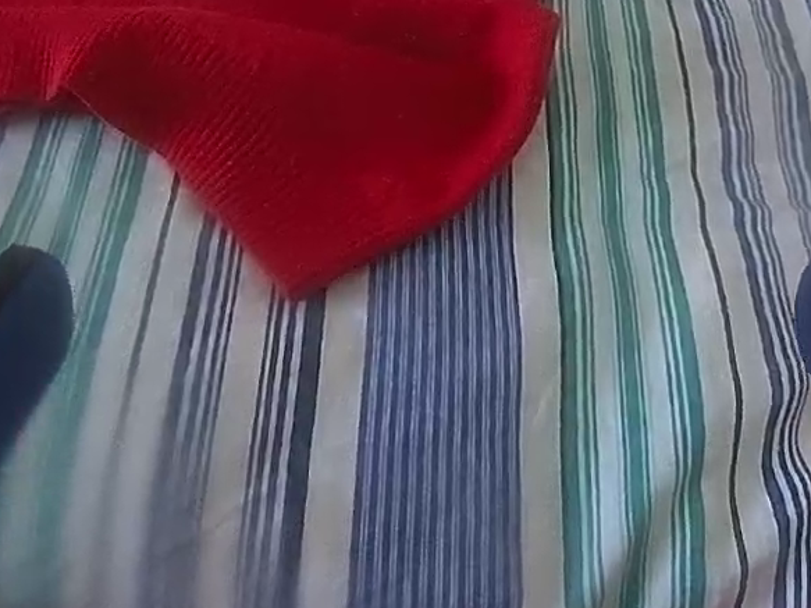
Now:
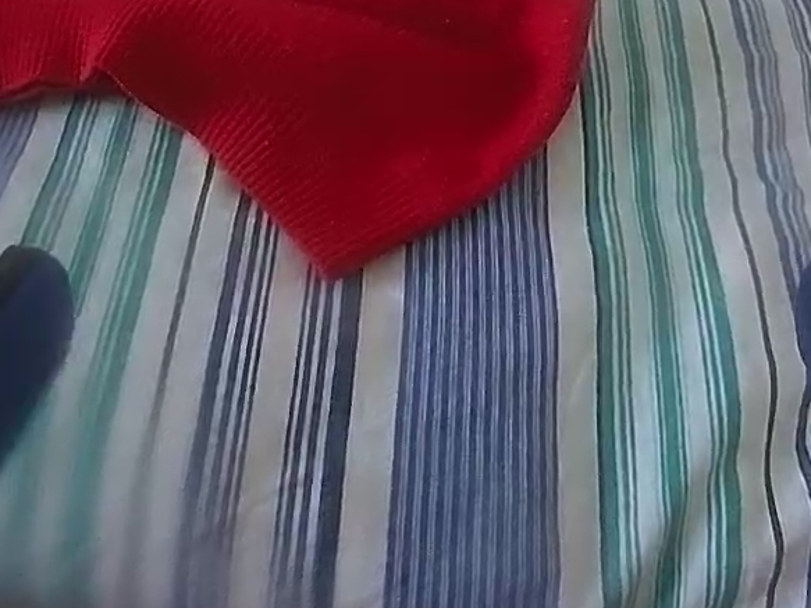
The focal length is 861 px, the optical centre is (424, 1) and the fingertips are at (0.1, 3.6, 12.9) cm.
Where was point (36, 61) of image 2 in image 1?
[3, 80]
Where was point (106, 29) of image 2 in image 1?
[71, 48]
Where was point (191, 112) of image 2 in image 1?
[156, 131]
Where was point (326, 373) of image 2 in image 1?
[289, 392]
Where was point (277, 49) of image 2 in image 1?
[242, 68]
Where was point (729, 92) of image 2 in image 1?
[698, 110]
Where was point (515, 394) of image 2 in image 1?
[478, 416]
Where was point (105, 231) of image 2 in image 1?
[72, 247]
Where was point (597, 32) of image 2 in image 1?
[564, 50]
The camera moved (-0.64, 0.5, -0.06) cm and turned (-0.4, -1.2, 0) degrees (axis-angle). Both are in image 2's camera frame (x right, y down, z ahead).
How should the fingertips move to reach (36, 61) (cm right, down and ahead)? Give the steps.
Same point in image 1: (3, 80)
Lens distortion: too large to triangulate
Depth by eye ≈ 30.6 cm
Right of the camera ≈ -14.9 cm
Down from the camera ≈ 2.3 cm
Offset = (right, down, depth) - fingertips = (-14.9, 2.3, 30.6) - (0.1, 3.6, 12.9) = (-15.0, -1.3, 17.7) cm
Between the fingers? no
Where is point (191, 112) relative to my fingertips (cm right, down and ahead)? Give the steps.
Same point in image 1: (156, 131)
Lens distortion: too large to triangulate
Depth by eye ≈ 30.1 cm
Right of the camera ≈ -8.4 cm
Down from the camera ≈ 4.0 cm
Offset = (right, down, depth) - fingertips = (-8.4, 4.0, 30.1) - (0.1, 3.6, 12.9) = (-8.5, 0.4, 17.2) cm
Between the fingers? no
